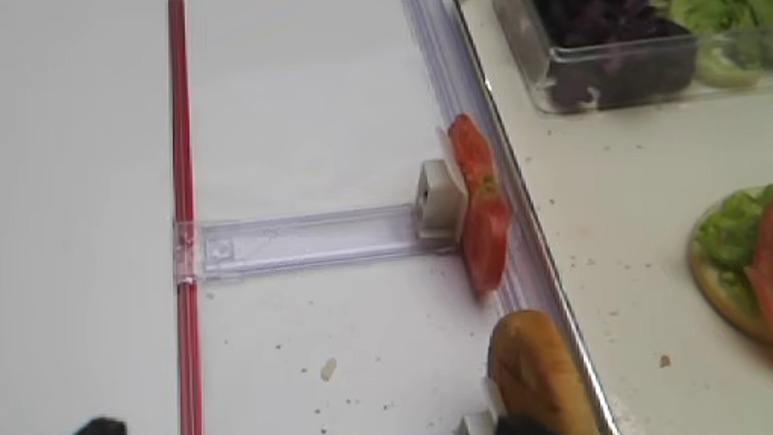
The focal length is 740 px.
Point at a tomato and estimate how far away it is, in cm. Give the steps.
Location: (488, 219)
Endpoints: (481, 293), (488, 198)
Size in the image = √((488 - 481)² + (293 - 198)²) = 95 px
Physical size ≈ 4.6 cm
Depth = focal length × physical size / size in the image = 740 × 4.6 / 95 = 35.8 cm
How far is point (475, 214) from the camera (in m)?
0.359
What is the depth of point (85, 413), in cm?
35.7
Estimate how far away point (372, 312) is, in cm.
38.3
